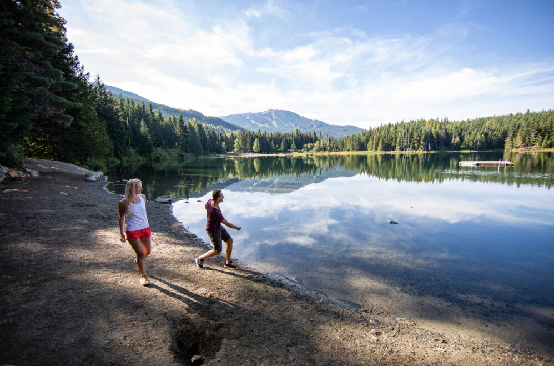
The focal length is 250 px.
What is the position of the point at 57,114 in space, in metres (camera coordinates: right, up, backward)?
(-18.66, 5.79, -20.97)

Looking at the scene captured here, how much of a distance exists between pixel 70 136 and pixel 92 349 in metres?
33.5

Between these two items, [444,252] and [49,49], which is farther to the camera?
[49,49]

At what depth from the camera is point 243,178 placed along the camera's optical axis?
124 feet

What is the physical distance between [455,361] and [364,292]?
9.75 feet

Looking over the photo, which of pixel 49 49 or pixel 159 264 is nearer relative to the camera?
pixel 159 264

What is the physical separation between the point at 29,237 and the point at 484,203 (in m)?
27.7

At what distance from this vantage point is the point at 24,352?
12.7 feet

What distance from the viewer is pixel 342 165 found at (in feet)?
213

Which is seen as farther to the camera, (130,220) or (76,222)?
(76,222)

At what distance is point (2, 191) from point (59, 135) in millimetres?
17006

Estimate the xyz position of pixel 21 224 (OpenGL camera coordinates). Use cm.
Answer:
(-1051, -172, -1014)

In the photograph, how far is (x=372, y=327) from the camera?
18.6 feet

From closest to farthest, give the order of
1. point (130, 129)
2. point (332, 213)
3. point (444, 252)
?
point (444, 252) < point (332, 213) < point (130, 129)

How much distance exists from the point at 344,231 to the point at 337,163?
60.5 metres

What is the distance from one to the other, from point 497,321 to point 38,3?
31314 mm

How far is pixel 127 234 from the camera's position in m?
5.98

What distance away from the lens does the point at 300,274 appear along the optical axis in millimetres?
8718

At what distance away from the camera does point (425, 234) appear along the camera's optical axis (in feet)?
42.8

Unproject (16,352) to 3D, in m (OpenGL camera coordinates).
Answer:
(-4.06, -2.65, -3.84)

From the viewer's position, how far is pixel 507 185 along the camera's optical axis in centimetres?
2773

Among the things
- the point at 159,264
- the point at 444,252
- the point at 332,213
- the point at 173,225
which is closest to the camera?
the point at 159,264

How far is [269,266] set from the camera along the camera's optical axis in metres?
9.25
